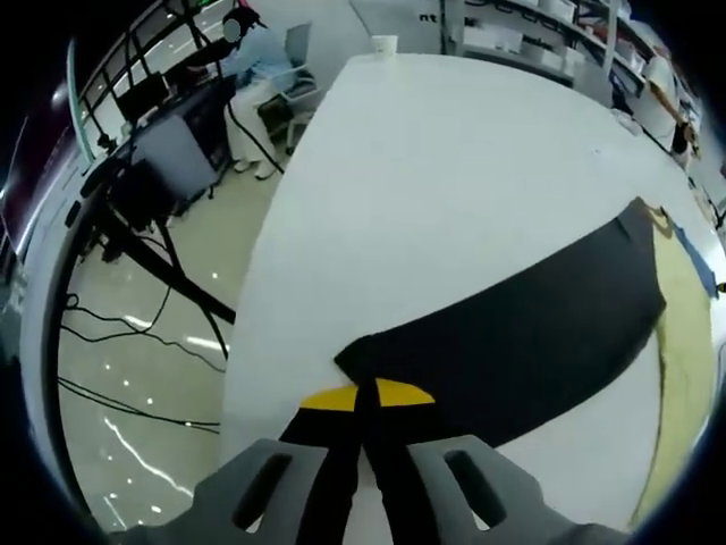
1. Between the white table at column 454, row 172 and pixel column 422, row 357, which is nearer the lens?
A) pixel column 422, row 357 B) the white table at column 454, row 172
A)
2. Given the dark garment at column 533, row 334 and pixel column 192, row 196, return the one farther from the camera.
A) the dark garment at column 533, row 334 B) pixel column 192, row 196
B)
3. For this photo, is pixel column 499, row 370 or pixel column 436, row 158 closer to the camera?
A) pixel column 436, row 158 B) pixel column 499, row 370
B)
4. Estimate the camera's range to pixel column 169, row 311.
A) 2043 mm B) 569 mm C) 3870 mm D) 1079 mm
D)
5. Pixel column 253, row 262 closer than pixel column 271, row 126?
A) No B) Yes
B)
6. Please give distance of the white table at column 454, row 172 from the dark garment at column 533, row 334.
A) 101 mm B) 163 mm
B)
